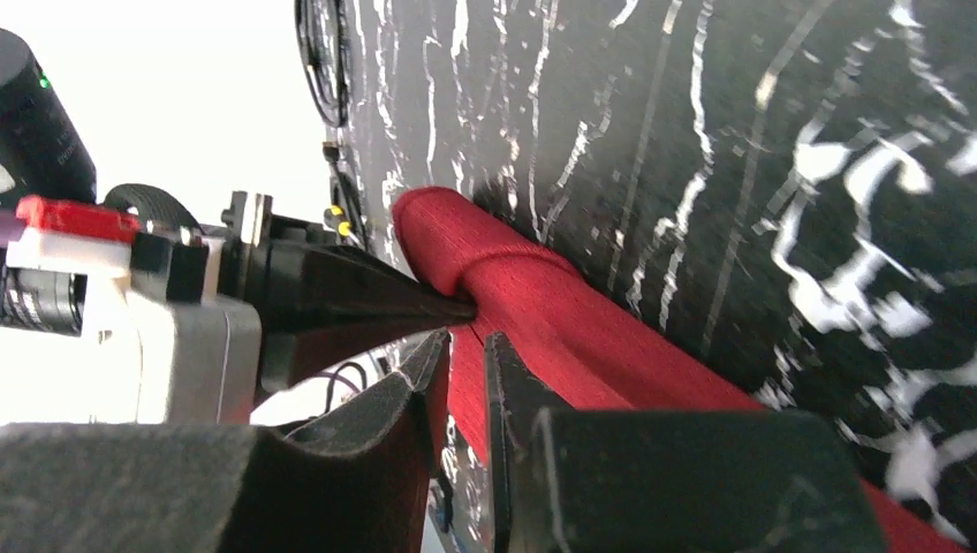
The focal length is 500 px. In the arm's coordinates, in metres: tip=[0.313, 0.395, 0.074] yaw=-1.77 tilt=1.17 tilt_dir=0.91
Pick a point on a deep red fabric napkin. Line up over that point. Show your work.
Deep red fabric napkin: at (612, 368)
Going straight down, the gripper lands at: (563, 314)
Error right in the picture ≈ 0.027 m
Error up in the picture ≈ -0.003 m
Picture right, in the arm's axes = (cos(yaw), sin(yaw)) = (cos(-1.77), sin(-1.77)) = (-0.198, -0.980)
Picture up, in the arm's axes = (-sin(yaw), cos(yaw)) = (0.980, -0.198)
Move = error right * picture right + error up * picture up = 0.027 * (-0.198, -0.980) + (-0.003) * (0.980, -0.198) = (-0.008, -0.026) m
Target = tip + move = (0.313, 0.395) + (-0.008, -0.026) = (0.305, 0.369) m
Length of the move = sqrt((-0.008)^2 + (-0.026)^2) = 0.027 m
Lined up to begin with (within 0.02 m)? 0.027 >= 0.02, so no
